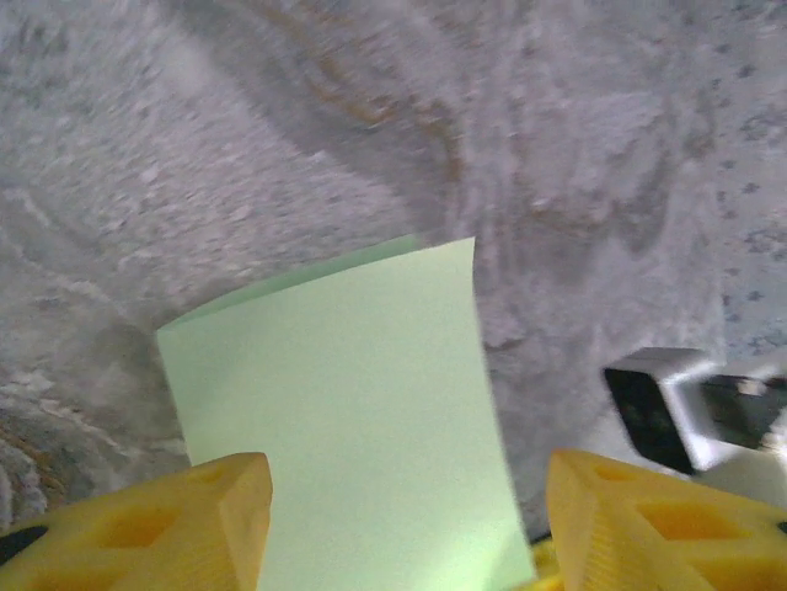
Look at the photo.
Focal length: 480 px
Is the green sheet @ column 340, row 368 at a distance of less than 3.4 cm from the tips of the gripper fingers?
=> No.
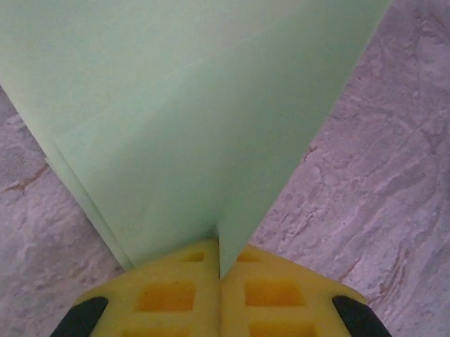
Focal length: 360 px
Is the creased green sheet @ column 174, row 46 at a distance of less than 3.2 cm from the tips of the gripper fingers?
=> No.
